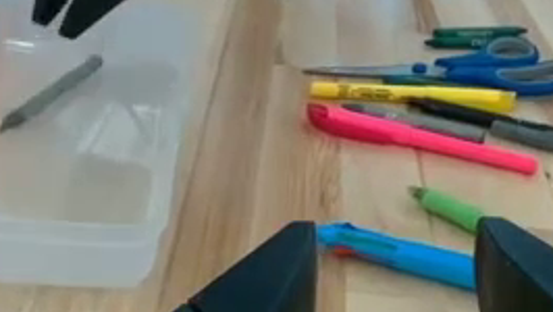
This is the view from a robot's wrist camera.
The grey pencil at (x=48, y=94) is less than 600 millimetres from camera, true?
yes
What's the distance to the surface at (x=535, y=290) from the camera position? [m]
~0.08 metres
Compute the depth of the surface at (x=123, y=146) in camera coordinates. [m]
~0.37 metres
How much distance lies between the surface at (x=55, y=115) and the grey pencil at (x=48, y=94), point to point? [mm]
~19 millimetres
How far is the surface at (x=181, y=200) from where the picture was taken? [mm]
~337 millimetres
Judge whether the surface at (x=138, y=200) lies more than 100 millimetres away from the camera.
yes
